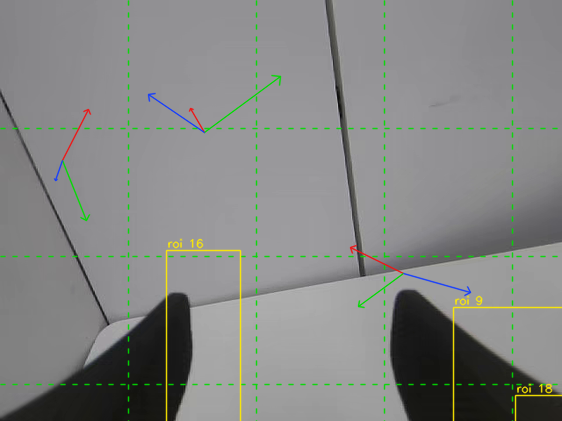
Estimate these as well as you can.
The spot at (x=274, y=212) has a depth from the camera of 582 mm.
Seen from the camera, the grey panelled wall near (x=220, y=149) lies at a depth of 537 mm.
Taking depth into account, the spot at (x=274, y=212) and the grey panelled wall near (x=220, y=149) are 113 mm apart.
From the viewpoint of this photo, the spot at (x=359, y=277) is 640 mm away.
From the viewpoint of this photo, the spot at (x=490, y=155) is 573 mm away.
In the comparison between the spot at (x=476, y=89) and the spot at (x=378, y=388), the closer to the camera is the spot at (x=378, y=388).
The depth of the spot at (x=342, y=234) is 606 mm.
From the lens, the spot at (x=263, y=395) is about 470 mm away.
